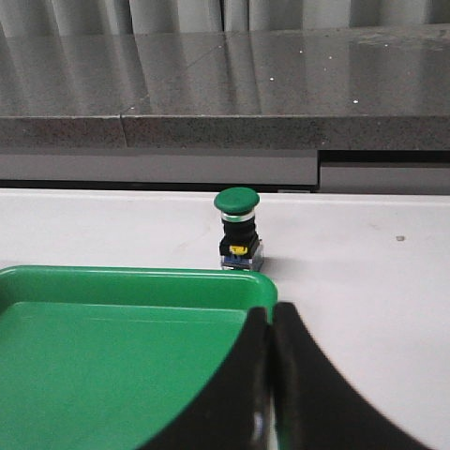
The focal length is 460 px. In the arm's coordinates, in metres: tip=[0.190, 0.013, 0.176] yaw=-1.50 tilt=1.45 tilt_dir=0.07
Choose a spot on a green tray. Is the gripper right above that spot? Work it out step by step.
Green tray: at (111, 356)
Where the gripper would land: below the picture
Error right in the picture ≈ -0.126 m
Error up in the picture ≈ 0.164 m
Picture right, in the arm's axes = (cos(yaw), sin(yaw)) = (cos(-1.50), sin(-1.50)) = (0.071, -0.997)
Picture up, in the arm's axes = (-sin(yaw), cos(yaw)) = (0.997, 0.071)
Move = error right · picture right + error up · picture up = -0.126 · (0.071, -0.997) + 0.164 · (0.997, 0.071) = (0.155, 0.137) m
Target = tip + move = (0.190, 0.013) + (0.155, 0.137) = (0.345, 0.150) m
Distance to move = √(0.155² + 0.137²) = 0.207 m
Lined up (within 0.02 m)? 0.207 ≥ 0.02, so no
